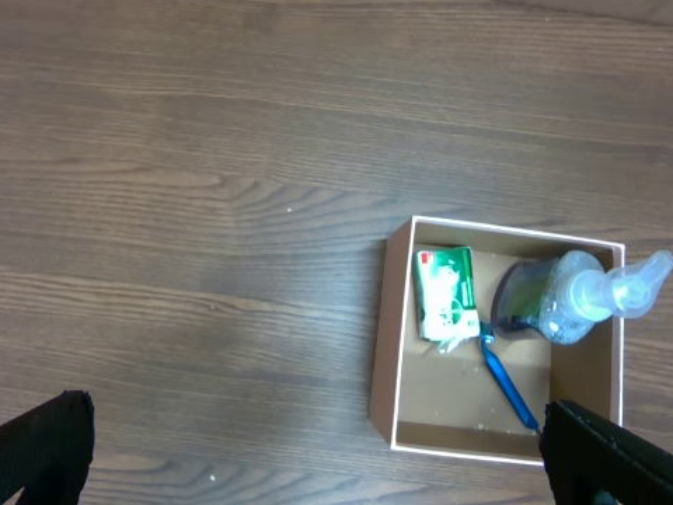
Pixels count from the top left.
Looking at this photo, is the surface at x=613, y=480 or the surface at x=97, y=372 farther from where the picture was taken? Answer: surface at x=97, y=372
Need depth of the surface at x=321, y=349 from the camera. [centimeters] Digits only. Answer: 45.3
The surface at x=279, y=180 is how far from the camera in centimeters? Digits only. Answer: 47.6
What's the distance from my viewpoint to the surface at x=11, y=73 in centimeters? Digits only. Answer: 46.8
